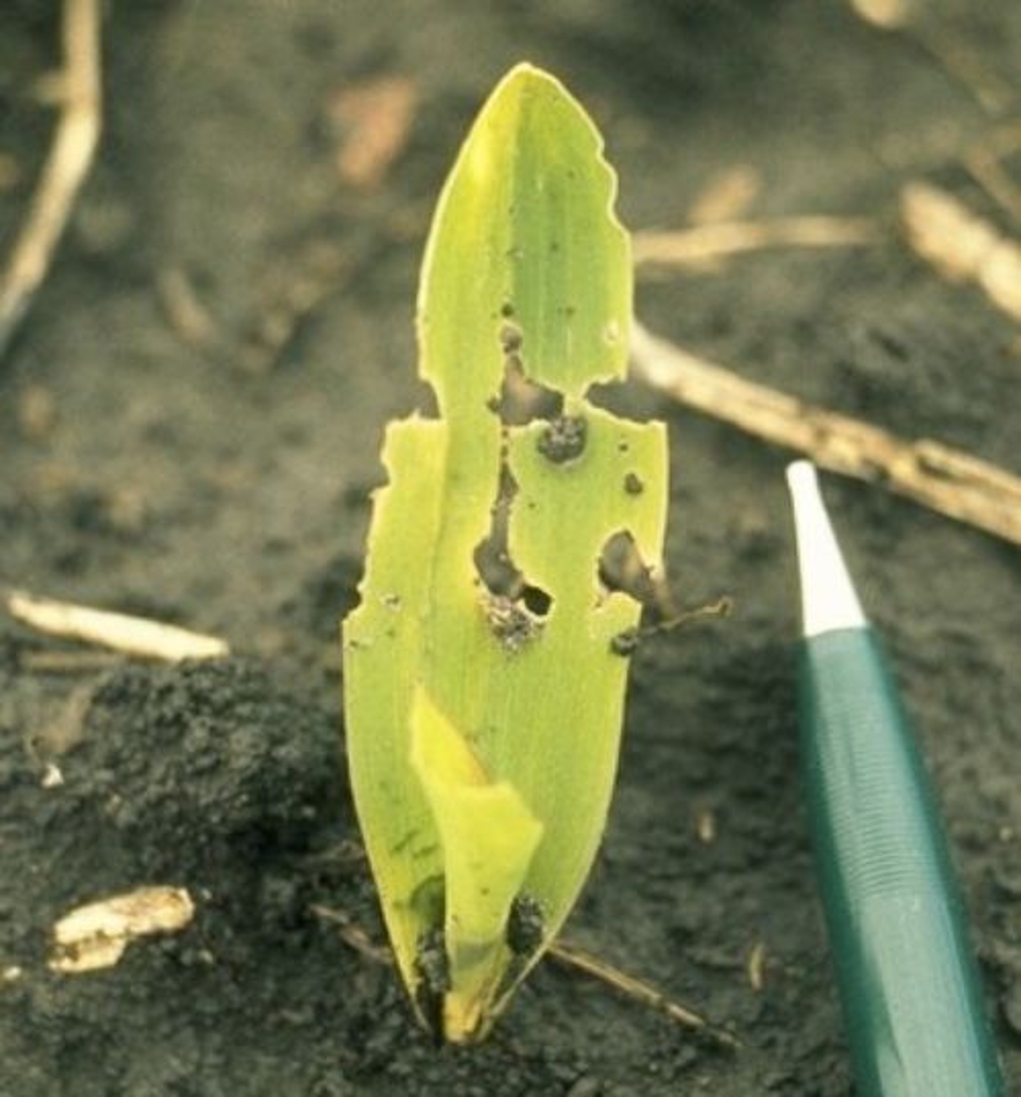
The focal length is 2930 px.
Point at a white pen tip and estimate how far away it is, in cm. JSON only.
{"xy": [819, 560], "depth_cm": 21.7}
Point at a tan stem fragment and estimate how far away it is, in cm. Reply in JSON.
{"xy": [113, 630], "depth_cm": 23.2}
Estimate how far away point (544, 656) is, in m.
0.20
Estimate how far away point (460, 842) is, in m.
0.19
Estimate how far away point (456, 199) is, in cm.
20.3
